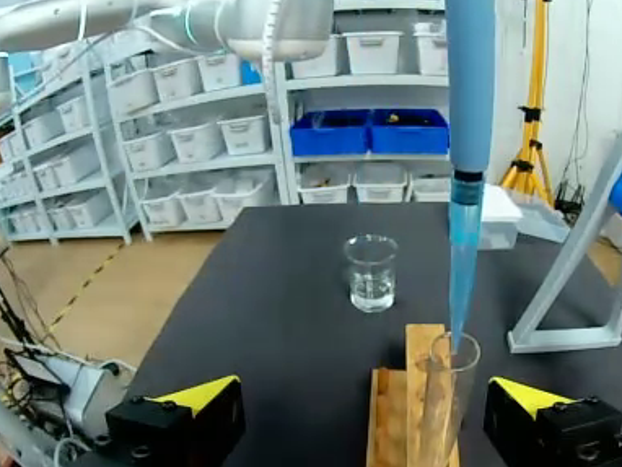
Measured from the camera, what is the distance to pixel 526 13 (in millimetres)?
1573

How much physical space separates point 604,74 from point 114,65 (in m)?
3.540

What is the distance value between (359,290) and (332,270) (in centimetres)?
10.8

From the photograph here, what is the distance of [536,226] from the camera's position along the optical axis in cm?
49.3

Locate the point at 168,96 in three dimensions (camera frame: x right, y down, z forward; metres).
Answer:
(-0.909, -0.850, 1.897)

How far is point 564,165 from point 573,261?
2388 millimetres

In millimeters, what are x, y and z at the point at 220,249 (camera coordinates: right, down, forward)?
(-170, 28, 630)

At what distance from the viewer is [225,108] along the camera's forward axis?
7.570 ft

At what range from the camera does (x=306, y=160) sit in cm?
187.1

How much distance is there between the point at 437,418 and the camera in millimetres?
142

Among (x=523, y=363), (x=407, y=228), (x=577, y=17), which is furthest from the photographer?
(x=577, y=17)

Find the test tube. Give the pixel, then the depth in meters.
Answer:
[442,402], 0.135 meters

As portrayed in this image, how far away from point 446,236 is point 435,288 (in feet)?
0.495

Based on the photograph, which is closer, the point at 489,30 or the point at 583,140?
the point at 489,30

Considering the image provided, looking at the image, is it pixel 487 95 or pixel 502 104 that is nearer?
pixel 487 95

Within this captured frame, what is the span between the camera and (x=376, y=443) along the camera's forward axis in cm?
26.1

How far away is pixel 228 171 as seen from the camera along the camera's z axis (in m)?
2.362

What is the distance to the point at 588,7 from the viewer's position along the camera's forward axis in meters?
1.351
